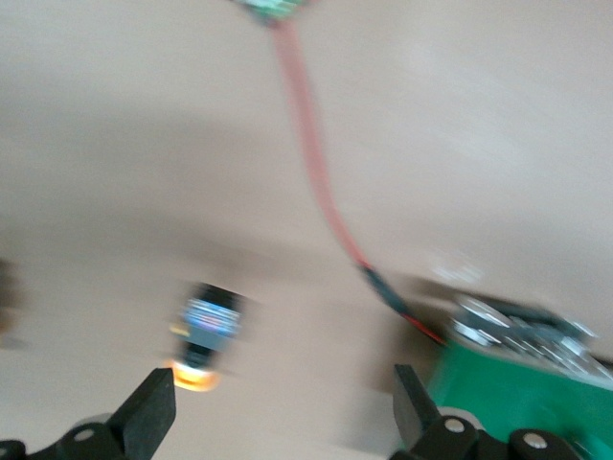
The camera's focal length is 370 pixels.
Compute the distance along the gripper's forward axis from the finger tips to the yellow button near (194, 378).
approx. 12.7 cm

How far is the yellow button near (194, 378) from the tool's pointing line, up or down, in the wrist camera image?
down by 6.4 cm

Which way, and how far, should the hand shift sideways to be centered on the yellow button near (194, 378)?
left by 8.2 cm

